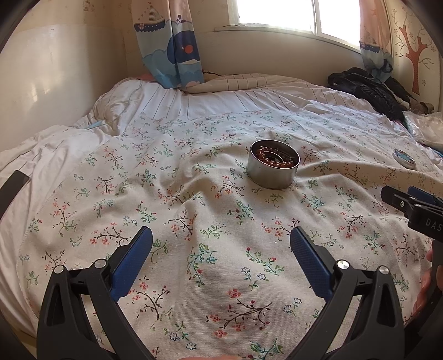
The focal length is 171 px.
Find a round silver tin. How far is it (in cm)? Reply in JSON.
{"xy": [273, 167], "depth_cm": 27.6}
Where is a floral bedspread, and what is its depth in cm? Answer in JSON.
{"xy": [193, 211], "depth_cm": 24.2}
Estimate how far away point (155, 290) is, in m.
0.159
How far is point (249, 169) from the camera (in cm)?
31.8
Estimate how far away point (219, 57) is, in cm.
90.9
